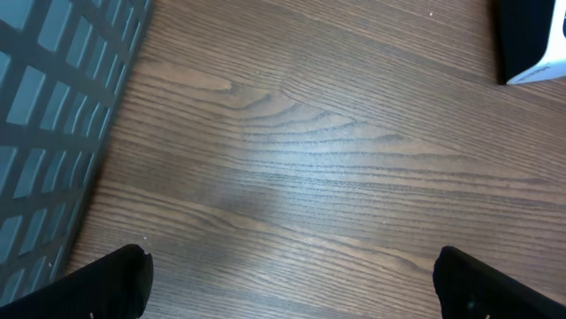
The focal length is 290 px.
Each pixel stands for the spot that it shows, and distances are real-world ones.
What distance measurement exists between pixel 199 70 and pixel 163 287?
21.0 centimetres

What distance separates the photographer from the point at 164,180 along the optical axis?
10.70 inches

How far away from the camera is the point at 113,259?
8.0cm

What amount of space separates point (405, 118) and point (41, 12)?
0.990 feet

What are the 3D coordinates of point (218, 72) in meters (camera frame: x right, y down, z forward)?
(-0.064, -0.087, 0.283)

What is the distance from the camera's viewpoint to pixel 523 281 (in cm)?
32.2

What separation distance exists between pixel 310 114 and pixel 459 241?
0.704 feet

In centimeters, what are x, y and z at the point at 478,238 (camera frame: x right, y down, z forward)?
(21.7, 8.7, 31.7)

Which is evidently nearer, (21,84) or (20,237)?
(21,84)

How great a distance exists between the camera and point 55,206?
0.18 metres

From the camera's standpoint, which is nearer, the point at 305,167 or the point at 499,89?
the point at 305,167

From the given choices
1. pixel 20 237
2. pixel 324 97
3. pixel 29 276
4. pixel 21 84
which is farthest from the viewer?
pixel 324 97

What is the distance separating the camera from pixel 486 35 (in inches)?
12.92

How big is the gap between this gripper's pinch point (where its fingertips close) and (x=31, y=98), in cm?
13.5

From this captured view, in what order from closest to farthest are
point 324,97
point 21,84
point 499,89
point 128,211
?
1. point 21,84
2. point 128,211
3. point 324,97
4. point 499,89

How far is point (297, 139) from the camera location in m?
0.29

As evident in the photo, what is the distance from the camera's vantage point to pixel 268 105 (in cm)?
28.9

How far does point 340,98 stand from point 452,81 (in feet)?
0.44

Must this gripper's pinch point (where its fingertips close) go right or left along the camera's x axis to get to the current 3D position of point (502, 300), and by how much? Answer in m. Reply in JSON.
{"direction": "right", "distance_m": 0.051}

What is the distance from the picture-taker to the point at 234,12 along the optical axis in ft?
0.94

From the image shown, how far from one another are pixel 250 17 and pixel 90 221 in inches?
9.77

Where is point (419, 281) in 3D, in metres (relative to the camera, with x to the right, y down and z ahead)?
(0.145, 0.129, 0.305)

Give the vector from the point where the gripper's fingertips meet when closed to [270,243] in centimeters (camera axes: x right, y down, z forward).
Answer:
(-1.3, 4.8, 18.8)

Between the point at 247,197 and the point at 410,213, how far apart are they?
175 mm

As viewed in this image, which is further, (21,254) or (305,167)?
(305,167)

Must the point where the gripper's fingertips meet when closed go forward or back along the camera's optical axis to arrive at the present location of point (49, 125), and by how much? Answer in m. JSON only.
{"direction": "forward", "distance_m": 0.055}

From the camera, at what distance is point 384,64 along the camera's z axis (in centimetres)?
30.9
